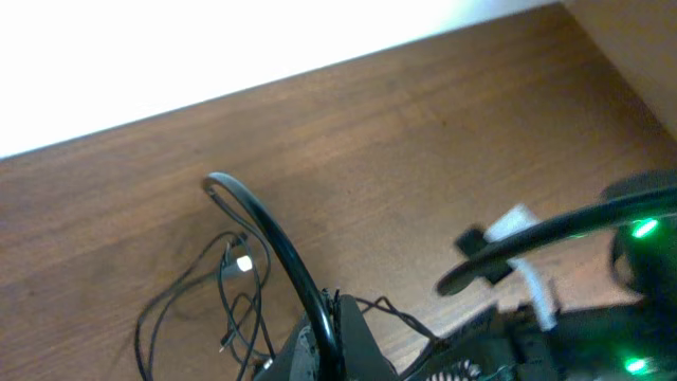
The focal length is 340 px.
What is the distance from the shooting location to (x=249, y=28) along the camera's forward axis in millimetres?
413

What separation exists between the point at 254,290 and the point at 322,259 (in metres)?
0.089

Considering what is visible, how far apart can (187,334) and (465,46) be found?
0.626 meters

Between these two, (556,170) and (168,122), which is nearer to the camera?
(168,122)

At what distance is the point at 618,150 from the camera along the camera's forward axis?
598 mm

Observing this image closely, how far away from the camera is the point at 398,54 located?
58.0 centimetres

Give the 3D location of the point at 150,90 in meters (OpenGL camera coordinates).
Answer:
(-0.235, 0.125, -0.425)

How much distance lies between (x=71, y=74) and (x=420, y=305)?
0.475m

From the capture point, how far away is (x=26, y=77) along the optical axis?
1.108ft

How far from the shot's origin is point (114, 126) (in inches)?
17.53

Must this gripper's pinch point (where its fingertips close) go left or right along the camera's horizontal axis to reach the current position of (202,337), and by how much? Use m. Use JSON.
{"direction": "left", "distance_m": 0.150}

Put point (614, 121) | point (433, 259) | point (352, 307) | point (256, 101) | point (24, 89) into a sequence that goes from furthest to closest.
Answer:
point (614, 121) → point (256, 101) → point (433, 259) → point (24, 89) → point (352, 307)

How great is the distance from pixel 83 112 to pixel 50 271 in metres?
0.185

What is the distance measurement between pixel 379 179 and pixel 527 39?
44.4 cm

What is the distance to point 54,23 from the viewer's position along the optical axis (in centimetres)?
30.6

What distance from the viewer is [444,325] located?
0.432 metres

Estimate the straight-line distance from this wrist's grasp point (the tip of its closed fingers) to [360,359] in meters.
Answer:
0.034

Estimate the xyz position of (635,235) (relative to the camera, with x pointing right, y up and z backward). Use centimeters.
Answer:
(15.7, -2.4, -18.0)

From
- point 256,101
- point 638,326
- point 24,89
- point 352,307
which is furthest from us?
point 256,101

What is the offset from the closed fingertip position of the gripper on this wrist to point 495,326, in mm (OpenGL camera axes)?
(94, -47, -107)

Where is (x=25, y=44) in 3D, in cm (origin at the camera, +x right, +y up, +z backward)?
(-28.6, 13.3, -31.1)

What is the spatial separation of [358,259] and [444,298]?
0.407 feet

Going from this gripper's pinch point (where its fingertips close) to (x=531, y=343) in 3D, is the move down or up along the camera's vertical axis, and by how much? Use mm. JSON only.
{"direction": "down", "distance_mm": 54}

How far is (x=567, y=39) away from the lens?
26.72 inches

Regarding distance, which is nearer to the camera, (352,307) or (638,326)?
(352,307)

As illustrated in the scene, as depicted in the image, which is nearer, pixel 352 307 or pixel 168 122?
pixel 352 307

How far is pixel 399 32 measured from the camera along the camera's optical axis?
56.5cm
